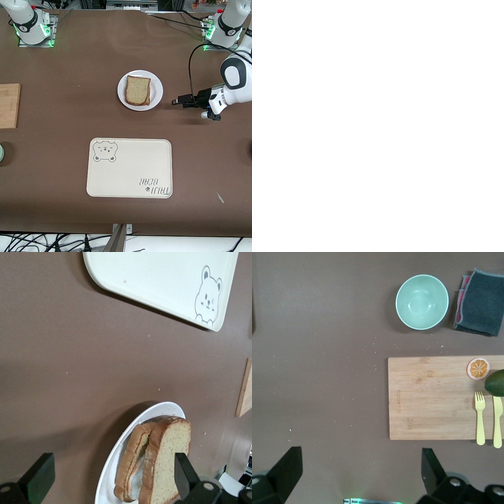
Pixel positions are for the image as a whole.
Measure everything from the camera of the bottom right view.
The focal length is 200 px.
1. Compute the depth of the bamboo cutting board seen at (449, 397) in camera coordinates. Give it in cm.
approx. 54.6 centimeters
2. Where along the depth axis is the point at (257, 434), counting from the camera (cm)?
approx. 62.3 centimeters
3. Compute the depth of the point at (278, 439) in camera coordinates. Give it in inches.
approx. 24.5 inches
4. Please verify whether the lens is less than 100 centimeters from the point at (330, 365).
yes
